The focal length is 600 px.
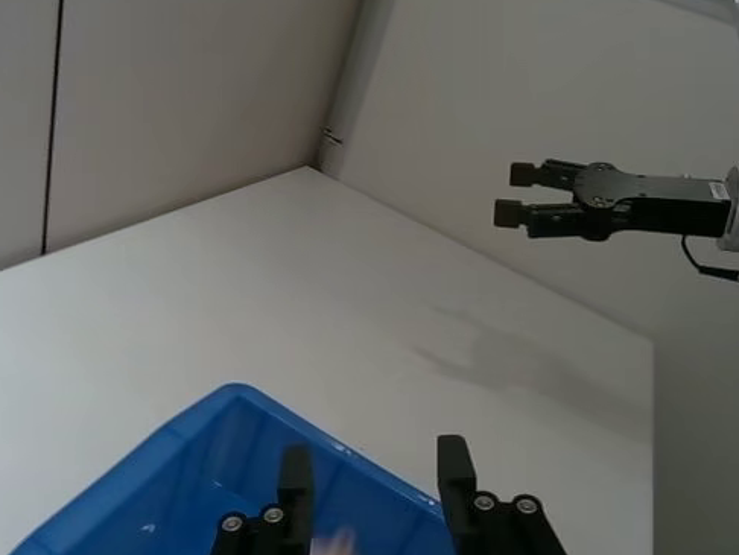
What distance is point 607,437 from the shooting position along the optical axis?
51.4 cm

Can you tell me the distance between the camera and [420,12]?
71.3 cm

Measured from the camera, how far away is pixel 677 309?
697 mm

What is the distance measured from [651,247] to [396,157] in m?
0.323

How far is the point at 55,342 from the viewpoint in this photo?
0.391 meters

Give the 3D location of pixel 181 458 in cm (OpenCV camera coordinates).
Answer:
(-8.7, 8.4, 27.6)

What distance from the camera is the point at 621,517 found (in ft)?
1.425

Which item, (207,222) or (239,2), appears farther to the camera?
(207,222)

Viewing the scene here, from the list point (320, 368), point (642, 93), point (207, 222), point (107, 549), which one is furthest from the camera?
point (642, 93)

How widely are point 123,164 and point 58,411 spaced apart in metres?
0.243

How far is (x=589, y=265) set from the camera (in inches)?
28.33

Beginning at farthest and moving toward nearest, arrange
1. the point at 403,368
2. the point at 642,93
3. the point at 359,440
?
the point at 642,93 > the point at 403,368 > the point at 359,440

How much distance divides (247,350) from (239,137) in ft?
0.965

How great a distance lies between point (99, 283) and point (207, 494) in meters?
0.210

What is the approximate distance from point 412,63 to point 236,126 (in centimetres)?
24.1

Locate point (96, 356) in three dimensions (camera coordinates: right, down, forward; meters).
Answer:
(-0.183, 0.053, 0.395)

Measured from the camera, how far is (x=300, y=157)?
81.0 centimetres

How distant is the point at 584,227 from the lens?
0.405 meters

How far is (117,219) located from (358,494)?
362mm

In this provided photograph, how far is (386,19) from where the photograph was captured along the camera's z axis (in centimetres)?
73.2

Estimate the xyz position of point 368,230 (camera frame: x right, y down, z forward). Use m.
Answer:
(-0.002, -0.057, 0.716)

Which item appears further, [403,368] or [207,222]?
[207,222]

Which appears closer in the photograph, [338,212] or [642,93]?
[642,93]
